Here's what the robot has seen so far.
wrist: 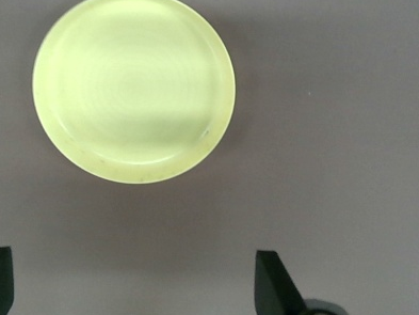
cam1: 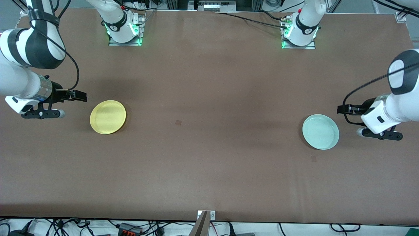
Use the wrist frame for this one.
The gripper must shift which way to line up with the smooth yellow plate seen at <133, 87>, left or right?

left

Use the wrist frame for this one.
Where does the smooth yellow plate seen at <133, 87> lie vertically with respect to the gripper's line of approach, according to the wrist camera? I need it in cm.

up: 5.3 cm

